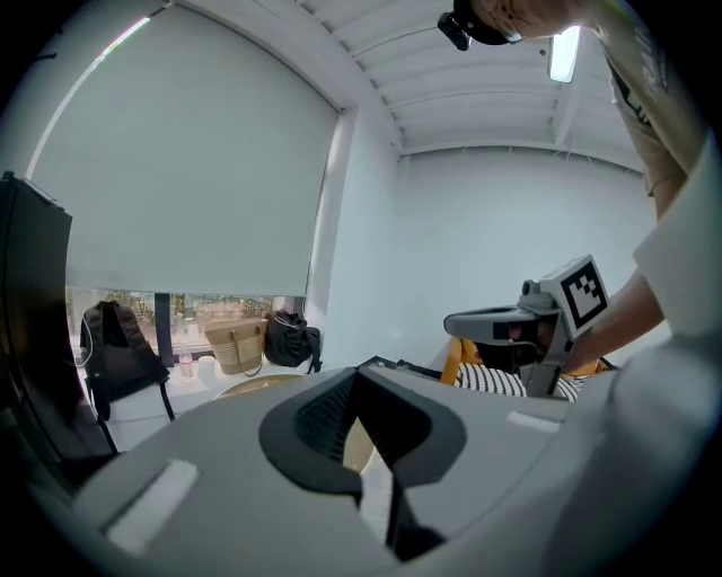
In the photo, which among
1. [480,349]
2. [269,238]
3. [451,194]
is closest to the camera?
[480,349]

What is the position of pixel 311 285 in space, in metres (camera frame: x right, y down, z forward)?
(-0.363, 0.004, 1.282)

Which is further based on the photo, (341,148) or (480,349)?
(341,148)

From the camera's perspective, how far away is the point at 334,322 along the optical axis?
1.274m

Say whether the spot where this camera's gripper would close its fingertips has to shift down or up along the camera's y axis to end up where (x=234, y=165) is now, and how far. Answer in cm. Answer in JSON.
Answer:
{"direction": "up", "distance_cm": 72.2}

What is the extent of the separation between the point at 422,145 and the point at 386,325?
2.351 metres

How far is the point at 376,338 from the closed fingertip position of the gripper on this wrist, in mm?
1904

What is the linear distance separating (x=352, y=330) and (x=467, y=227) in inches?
64.94

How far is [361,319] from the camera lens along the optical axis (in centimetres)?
159.3

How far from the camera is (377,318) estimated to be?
186.7 cm

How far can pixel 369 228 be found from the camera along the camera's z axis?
5.013 ft

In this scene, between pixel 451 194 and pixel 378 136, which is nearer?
pixel 378 136

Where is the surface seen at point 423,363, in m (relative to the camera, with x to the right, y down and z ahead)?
(0.756, 0.922, 1.828)

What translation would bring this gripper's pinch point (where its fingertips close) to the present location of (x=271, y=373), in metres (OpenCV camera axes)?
(-0.512, 0.457, 0.743)

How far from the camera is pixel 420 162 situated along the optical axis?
1.927m

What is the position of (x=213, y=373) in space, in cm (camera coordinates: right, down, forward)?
(-72.2, 44.1, 63.7)

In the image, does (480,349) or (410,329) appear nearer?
(480,349)

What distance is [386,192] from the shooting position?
174.5 cm

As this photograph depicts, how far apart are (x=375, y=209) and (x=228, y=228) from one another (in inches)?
49.92

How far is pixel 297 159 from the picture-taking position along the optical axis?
40.52 inches

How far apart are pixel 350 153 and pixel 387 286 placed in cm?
141.7

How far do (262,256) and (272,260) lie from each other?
7.5cm

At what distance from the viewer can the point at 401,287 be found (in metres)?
2.017

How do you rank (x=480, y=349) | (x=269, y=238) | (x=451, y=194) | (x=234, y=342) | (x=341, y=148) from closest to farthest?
(x=480, y=349) < (x=234, y=342) < (x=269, y=238) < (x=341, y=148) < (x=451, y=194)

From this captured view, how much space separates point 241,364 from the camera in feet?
2.458

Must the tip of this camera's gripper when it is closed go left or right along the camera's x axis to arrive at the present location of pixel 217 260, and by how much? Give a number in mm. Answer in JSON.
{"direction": "left", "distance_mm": 751}

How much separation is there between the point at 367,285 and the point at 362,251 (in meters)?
0.329
